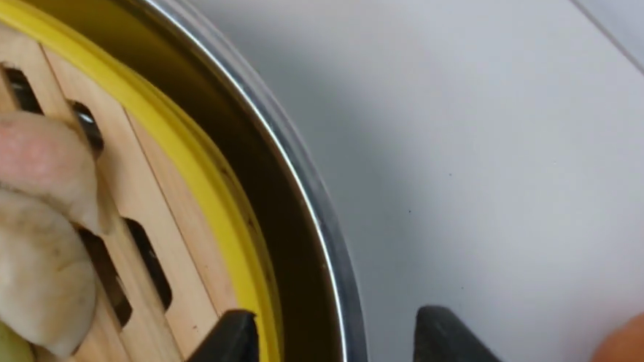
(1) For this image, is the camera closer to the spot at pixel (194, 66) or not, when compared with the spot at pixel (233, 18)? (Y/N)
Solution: Y.
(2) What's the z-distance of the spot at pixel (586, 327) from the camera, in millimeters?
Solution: ~270 mm.
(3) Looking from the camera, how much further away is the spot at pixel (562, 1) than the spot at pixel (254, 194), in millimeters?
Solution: ~97 mm.
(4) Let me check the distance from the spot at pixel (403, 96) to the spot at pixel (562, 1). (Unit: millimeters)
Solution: ~81 mm.
